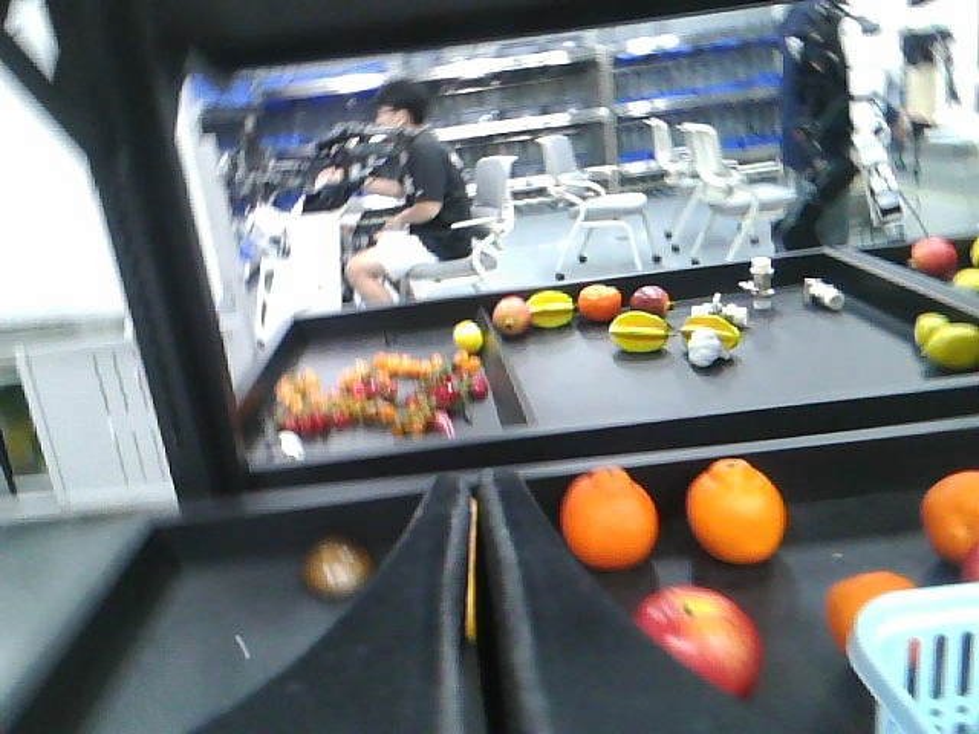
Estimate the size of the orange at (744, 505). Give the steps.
Physical size ~ 9.5 cm
Edge pixels: (703, 547), (770, 480)
Size in pixels = sqrt((770 - 703)**2 + (547 - 480)**2) = 95 px
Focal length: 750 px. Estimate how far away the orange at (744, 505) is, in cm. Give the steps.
Distance = focal length * physical size / size in pixels = 750 * 9.5 / 95 = 75.0 cm
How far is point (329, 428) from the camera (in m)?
1.218
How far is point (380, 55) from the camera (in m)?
0.783
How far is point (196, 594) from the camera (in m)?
0.802
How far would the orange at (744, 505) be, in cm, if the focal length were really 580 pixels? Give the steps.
Distance = focal length * physical size / size in pixels = 580 * 9.5 / 95 = 58.0 cm
